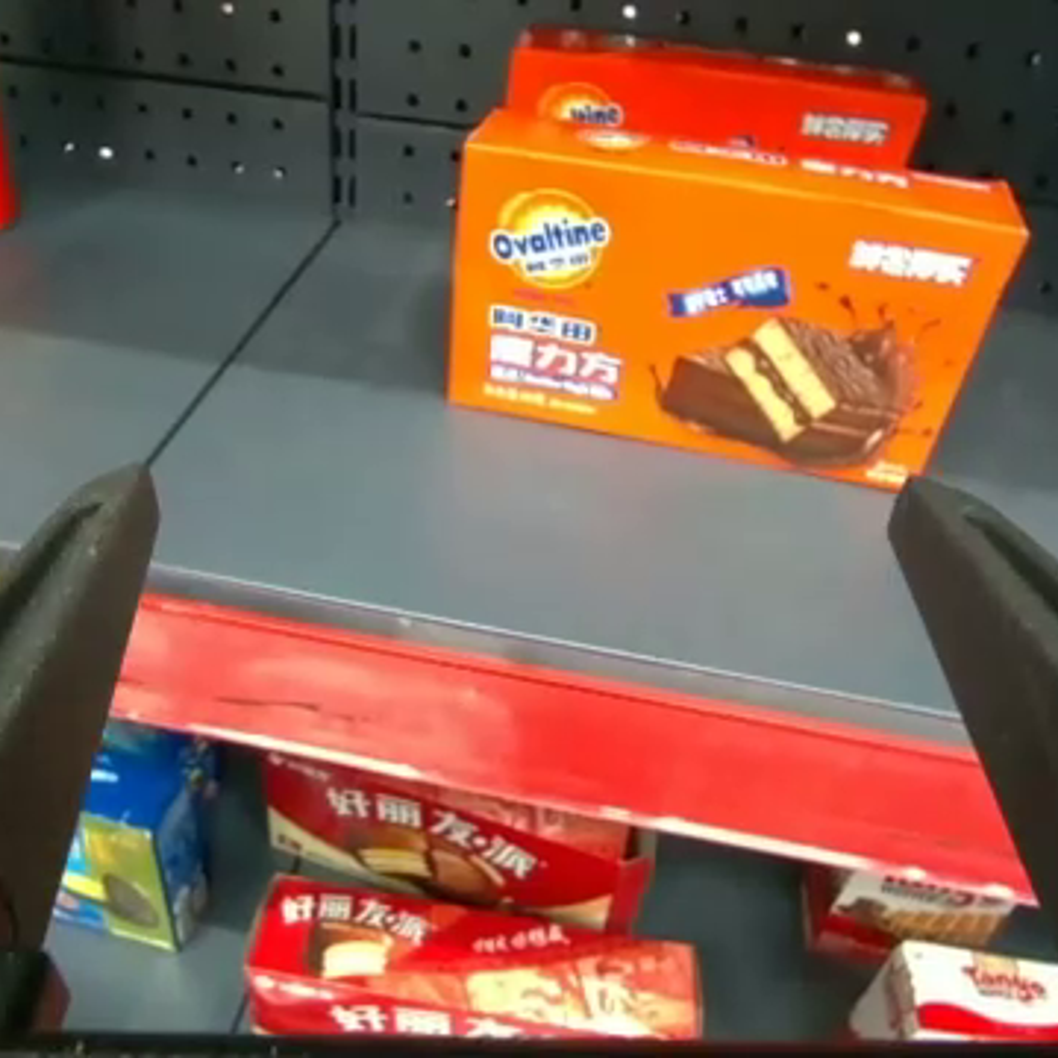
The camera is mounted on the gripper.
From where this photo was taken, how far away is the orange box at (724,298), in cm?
approximately 32.0 cm
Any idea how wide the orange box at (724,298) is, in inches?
approximately 4.0 in
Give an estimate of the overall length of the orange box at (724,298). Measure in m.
approximately 0.175 m
